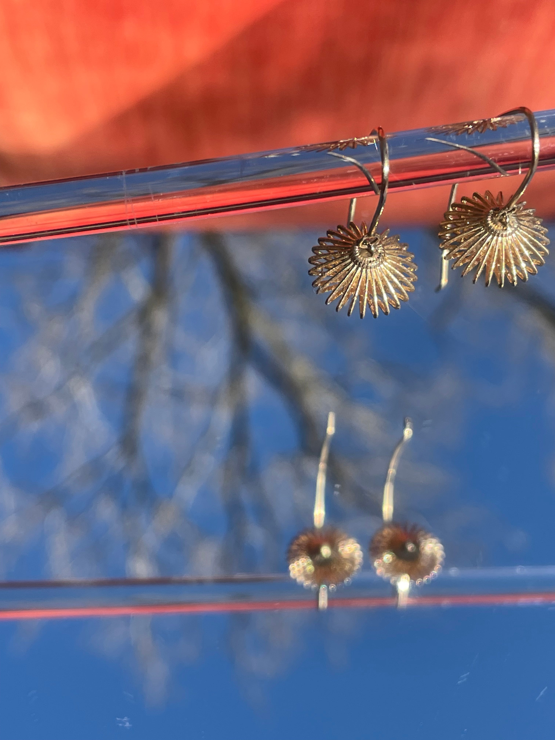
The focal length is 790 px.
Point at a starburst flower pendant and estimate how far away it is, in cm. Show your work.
Position in the image: (362, 269)
Edges: (311, 257), (413, 282)
Span in the image = √((413 - 311)² + (282 - 257)²) = 105 px
Actual span ≈ 1.2 cm
Depth = focal length × actual span / span in the image = 790 × 1.2 / 105 = 9.0 cm
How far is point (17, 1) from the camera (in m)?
0.105
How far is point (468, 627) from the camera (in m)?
0.127
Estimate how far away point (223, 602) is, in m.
0.129
